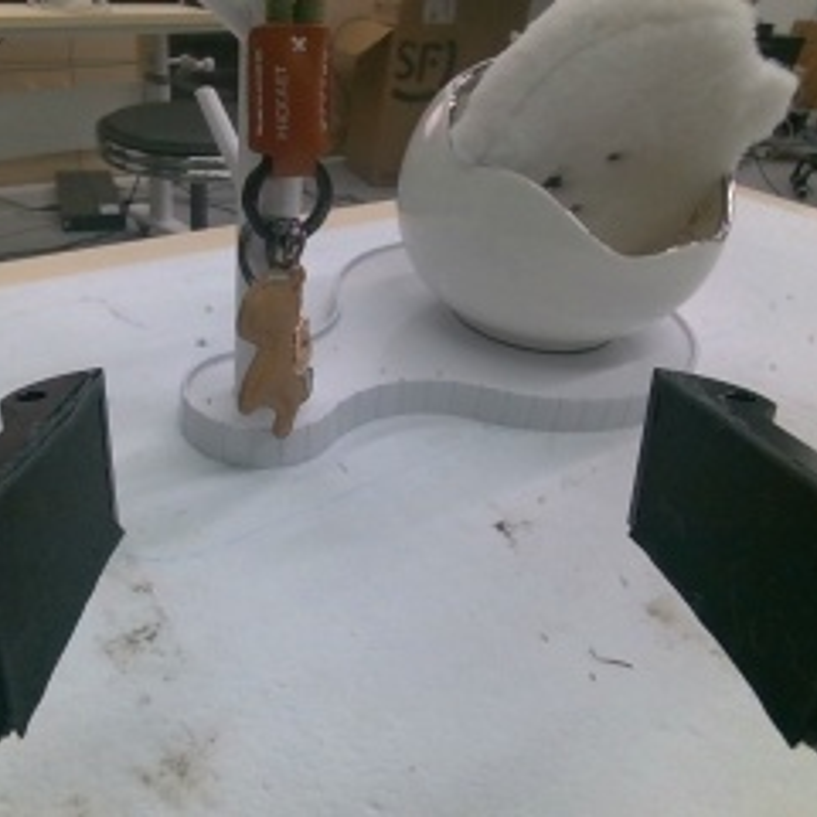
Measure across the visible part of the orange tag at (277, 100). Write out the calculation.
Physical span ≈ 2.1 cm
Edges: (250, 100), (325, 100)
Span in pixels = 325 − 250 = 75 px
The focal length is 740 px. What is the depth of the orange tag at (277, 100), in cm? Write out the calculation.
Distance = focal length × physical span ÷ span in pixels = 740 × 2.1 ÷ 75 = 20.7 cm
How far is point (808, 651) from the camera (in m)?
0.07
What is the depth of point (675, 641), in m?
0.20
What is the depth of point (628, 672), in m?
0.19
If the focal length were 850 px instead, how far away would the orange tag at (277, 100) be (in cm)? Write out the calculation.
Distance = focal length × physical span ÷ span in pixels = 850 × 2.1 ÷ 75 = 23.8 cm
